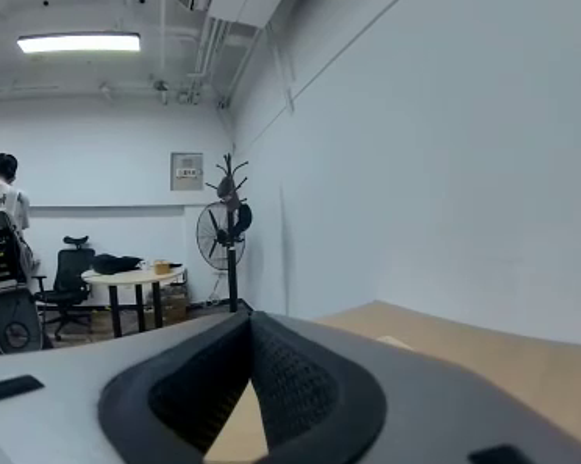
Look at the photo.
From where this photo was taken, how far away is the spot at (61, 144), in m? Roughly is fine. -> I'd estimate 2.23 m.
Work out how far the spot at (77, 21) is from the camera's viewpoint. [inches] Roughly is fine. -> The camera is 50 in from the spot at (77, 21).
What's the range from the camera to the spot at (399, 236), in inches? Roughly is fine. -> I'd say 42 in.
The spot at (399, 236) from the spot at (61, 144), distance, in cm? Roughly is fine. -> About 406 cm.
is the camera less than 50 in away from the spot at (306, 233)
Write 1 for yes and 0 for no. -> 0
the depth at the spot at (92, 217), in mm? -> About 2567 mm from the camera.
